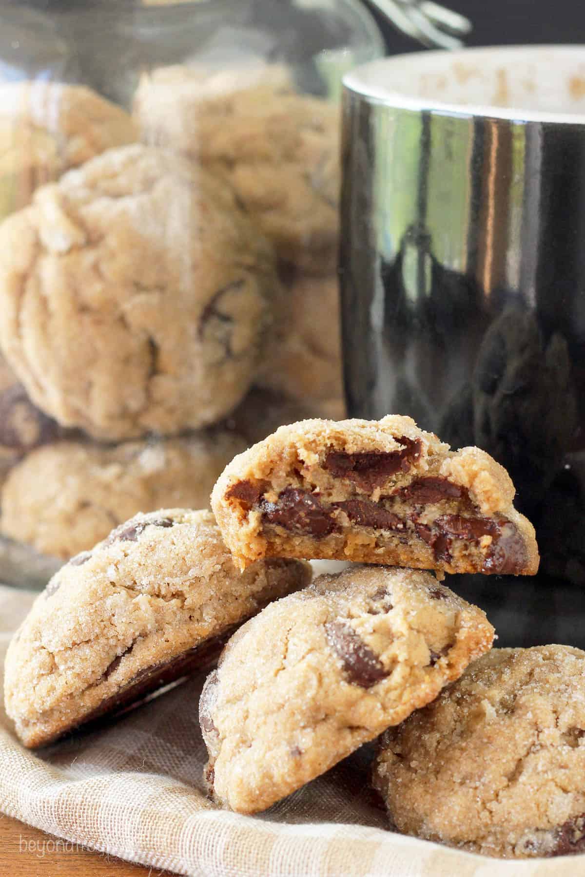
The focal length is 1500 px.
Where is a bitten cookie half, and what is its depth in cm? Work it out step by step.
Pixel: (372, 499)
Edge pixels: (217, 483), (530, 523)
Size in pixels = √((530 − 217)² + (523 − 483)²) = 316 px
Actual size ≈ 6.1 cm
Depth = focal length × actual size ÷ size in pixels = 1500 × 6.1 ÷ 316 = 29.0 cm
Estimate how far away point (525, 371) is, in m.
0.317
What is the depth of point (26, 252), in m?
0.375
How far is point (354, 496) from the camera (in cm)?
29.2
